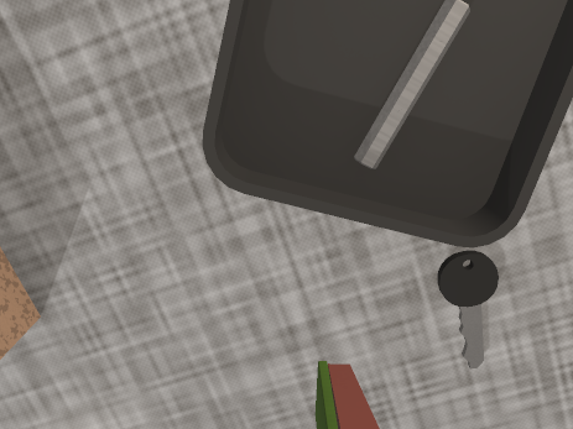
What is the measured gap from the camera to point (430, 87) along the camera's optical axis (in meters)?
0.171

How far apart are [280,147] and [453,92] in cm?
6.2

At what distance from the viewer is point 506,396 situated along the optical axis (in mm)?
211

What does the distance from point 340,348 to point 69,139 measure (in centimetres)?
13.1

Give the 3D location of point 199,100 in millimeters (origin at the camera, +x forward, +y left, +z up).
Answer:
(175, 30, 40)

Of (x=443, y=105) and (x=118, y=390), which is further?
(x=118, y=390)

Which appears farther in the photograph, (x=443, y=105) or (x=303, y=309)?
(x=303, y=309)

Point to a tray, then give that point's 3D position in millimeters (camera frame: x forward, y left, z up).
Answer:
(349, 72), at (170, -21, 48)

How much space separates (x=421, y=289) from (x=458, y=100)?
72 millimetres

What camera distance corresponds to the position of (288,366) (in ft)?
0.679

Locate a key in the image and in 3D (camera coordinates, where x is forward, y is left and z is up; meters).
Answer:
(469, 296), at (0.194, -0.070, -0.031)

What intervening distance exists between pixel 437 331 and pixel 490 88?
9.5 centimetres

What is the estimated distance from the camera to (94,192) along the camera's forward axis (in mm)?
185

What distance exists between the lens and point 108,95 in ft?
0.573

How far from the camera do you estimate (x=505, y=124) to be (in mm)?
175

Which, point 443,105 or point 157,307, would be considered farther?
point 157,307

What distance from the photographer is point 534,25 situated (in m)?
0.166

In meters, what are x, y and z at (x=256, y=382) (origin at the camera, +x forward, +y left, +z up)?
(0.209, 0.012, -0.070)

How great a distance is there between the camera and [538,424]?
21.5cm
